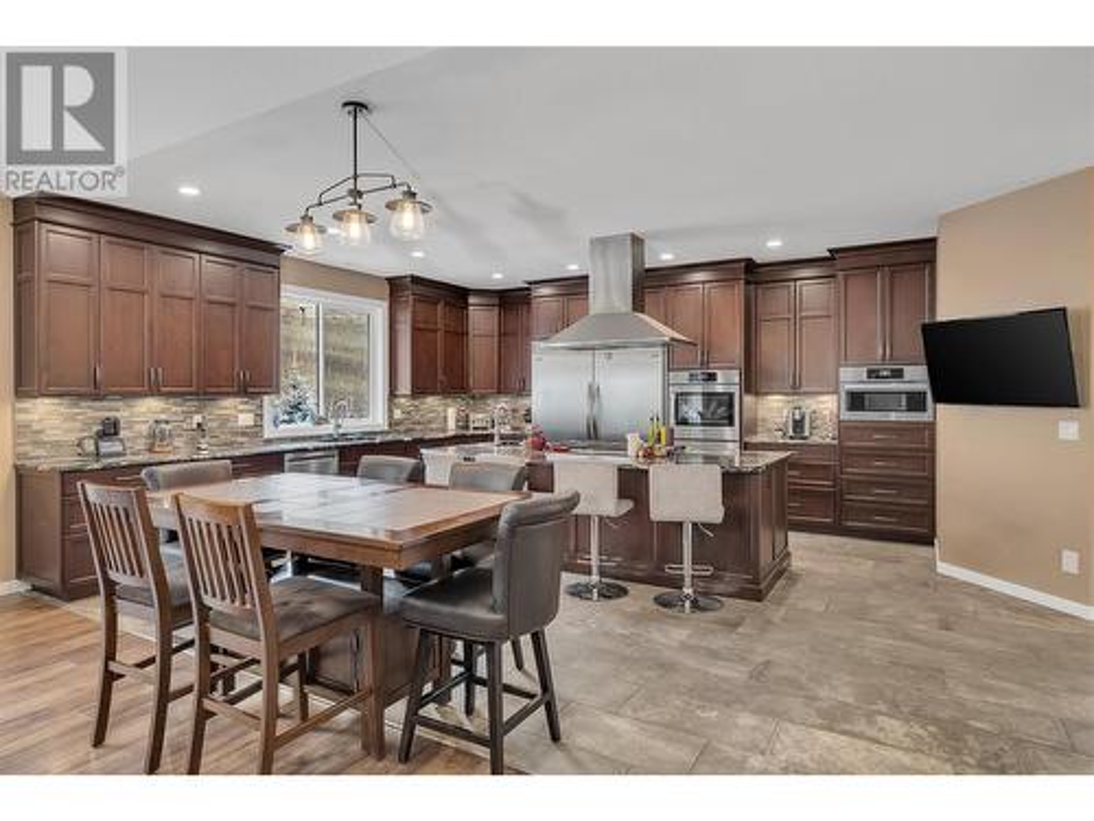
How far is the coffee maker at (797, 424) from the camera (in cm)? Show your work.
Edges: (797, 404), (797, 440)
True size ≈ 37.8 cm
Size in pixels = 440 - 404 = 36 px
Focal length ≈ 640 px
Distance from the camera = focal length · true size / size in pixels = 640 · 37.8 / 36 = 672.0 cm
